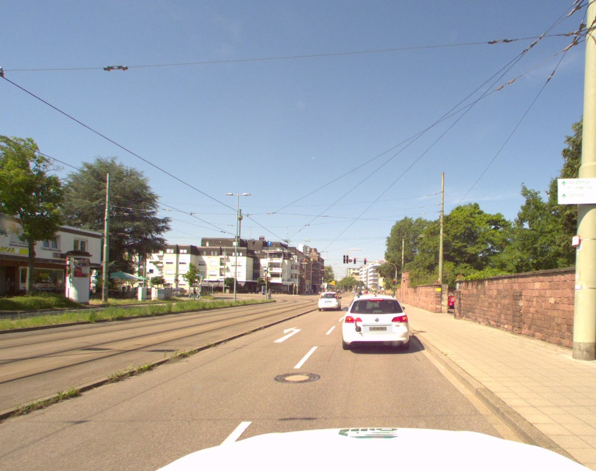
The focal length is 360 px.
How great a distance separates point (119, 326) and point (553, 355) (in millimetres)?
15479

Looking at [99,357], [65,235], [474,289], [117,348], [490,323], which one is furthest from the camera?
[65,235]

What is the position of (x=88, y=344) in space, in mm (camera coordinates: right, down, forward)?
(-5645, 3034, 10861)

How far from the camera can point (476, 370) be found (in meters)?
5.65

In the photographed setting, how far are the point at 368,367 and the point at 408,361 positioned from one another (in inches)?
46.8

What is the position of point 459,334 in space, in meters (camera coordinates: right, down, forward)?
(5.16, 3.07, 10.55)

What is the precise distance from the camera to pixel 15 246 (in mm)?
34211

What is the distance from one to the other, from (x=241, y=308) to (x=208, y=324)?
13.7 meters

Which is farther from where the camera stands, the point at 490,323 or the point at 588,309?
the point at 490,323

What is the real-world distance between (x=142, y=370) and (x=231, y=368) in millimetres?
1693

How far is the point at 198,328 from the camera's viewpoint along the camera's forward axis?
596 inches

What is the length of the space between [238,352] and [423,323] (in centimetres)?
862

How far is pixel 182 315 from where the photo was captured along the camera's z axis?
22.0 metres

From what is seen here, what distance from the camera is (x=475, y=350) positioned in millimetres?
7520

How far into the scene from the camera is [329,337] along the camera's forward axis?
11858 mm

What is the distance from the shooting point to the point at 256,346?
10.4m

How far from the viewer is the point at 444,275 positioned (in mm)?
30040

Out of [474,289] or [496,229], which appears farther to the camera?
[496,229]

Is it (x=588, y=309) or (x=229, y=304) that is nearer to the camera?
(x=588, y=309)

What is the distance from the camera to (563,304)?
22.8 feet

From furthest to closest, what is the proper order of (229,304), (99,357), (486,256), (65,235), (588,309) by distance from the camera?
(486,256)
(65,235)
(229,304)
(99,357)
(588,309)

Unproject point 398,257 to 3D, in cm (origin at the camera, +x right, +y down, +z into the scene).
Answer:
(1609, 333, 5558)

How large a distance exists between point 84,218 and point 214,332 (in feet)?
155
